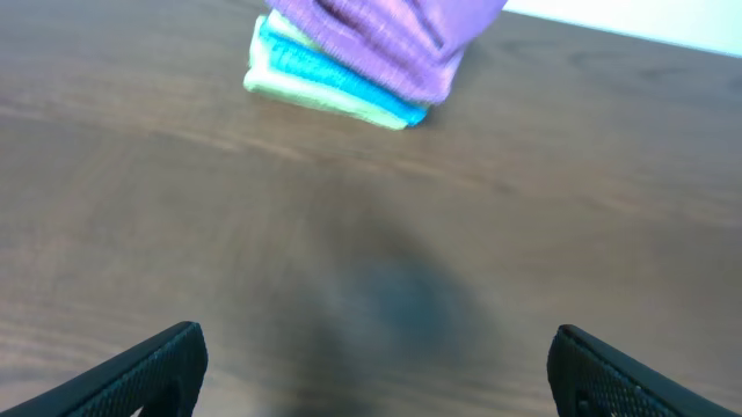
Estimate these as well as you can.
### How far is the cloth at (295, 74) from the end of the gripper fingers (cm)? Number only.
28.3

